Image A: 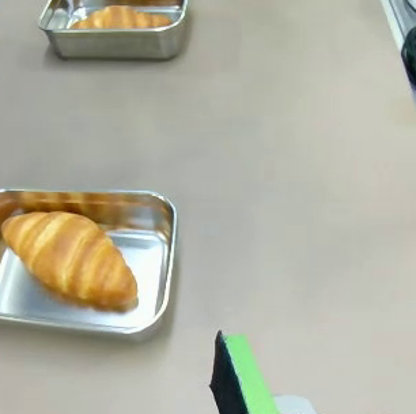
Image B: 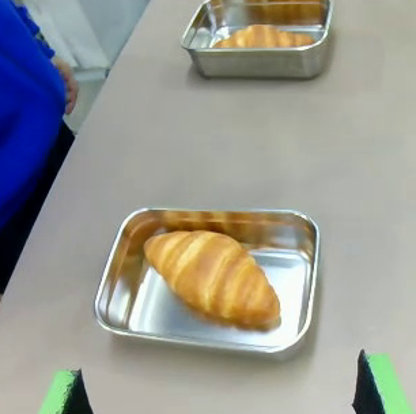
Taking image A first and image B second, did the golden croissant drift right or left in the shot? right
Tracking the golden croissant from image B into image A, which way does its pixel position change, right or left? left
